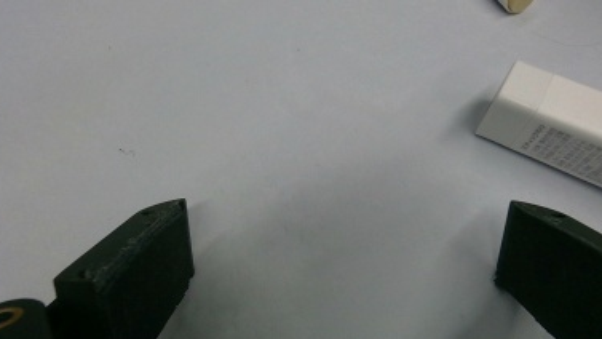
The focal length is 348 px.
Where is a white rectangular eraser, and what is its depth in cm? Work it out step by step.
Location: (572, 133)
Edges: (563, 172), (598, 90)
Apparent size = √((598 − 563)² + (172 − 90)²) = 89 px
Actual size ≈ 2.6 cm
Distance = focal length × actual size ÷ apparent size = 348 × 2.6 ÷ 89 = 10.2 cm
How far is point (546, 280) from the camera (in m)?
0.075
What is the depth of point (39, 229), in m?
0.108
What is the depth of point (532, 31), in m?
0.145
